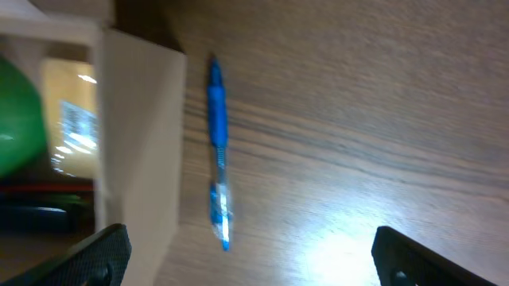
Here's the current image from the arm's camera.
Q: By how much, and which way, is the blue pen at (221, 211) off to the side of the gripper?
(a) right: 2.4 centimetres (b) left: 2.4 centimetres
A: b
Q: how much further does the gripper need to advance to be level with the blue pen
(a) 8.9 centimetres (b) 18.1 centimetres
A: a
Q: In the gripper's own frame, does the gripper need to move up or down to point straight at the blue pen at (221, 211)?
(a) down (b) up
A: a
